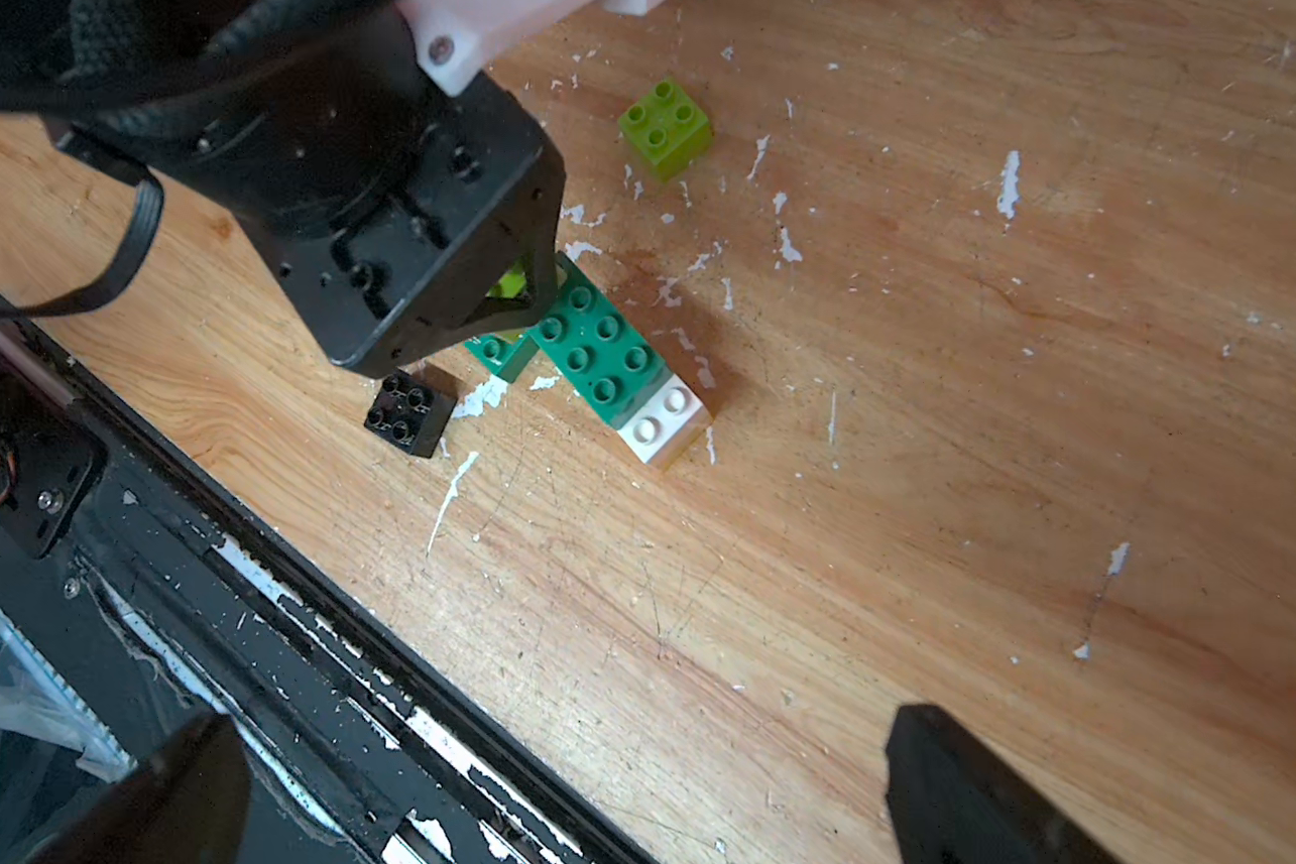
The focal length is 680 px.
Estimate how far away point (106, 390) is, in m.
0.423
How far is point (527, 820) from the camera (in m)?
0.287
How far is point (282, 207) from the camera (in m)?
0.139
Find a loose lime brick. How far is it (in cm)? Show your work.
Location: (665, 128)
Edges: (641, 98), (692, 161)
Size in the image = √((692 - 641)² + (161 - 98)²) = 81 px
True size ≈ 3.6 cm
Distance from the camera = focal length × true size / size in the image = 680 × 3.6 / 81 = 30.2 cm
